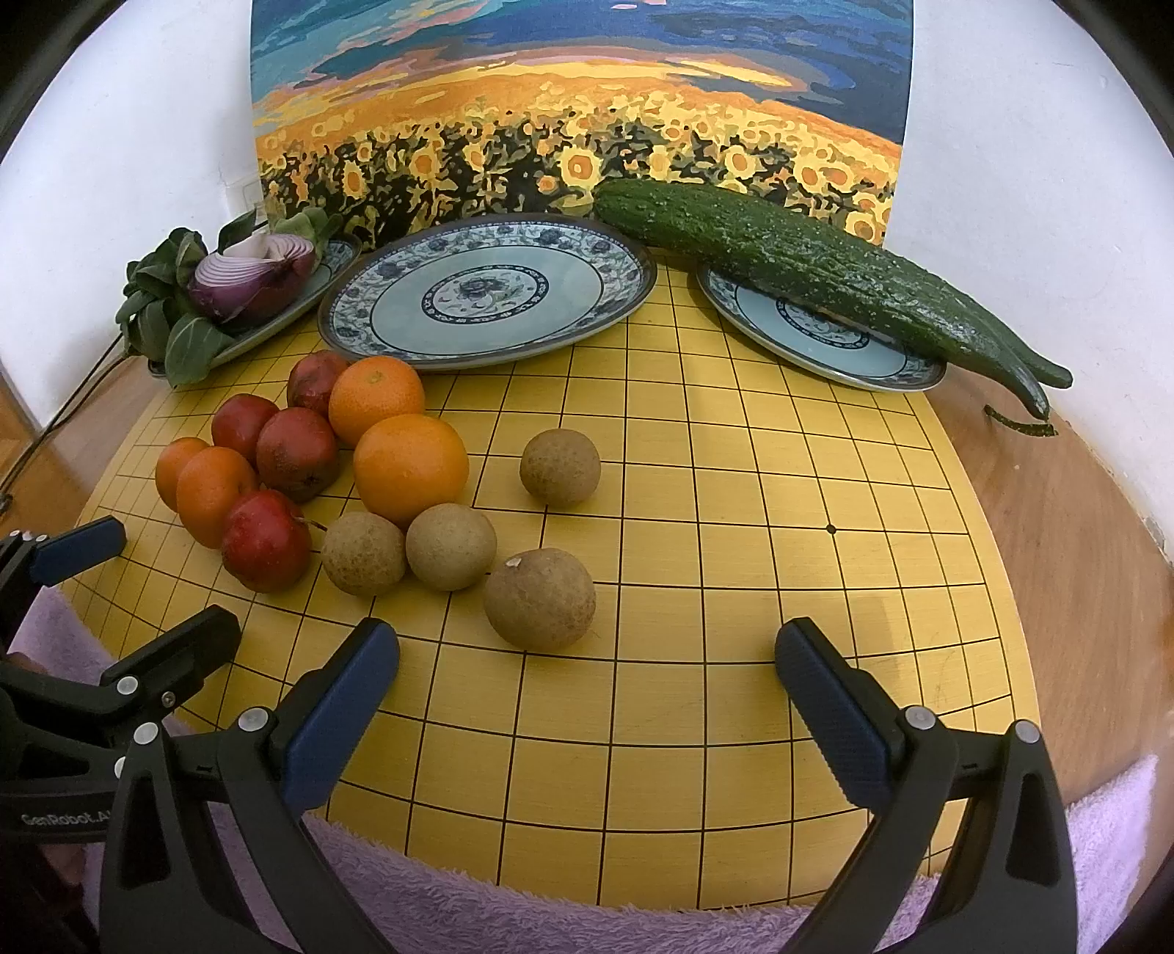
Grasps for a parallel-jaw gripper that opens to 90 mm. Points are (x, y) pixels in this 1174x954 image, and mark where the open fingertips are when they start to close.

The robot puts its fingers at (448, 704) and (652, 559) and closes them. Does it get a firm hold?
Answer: Yes

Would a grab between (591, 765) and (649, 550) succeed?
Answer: No

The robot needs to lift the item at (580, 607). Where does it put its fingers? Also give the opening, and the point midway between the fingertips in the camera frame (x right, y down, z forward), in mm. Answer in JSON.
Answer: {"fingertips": [[538, 706], [554, 541]], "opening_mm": 47, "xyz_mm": [-11, 32, 112]}

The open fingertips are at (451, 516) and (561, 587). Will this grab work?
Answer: No

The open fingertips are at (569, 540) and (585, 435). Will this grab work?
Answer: Yes

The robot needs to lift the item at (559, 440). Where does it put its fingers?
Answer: [[498, 437], [641, 537]]

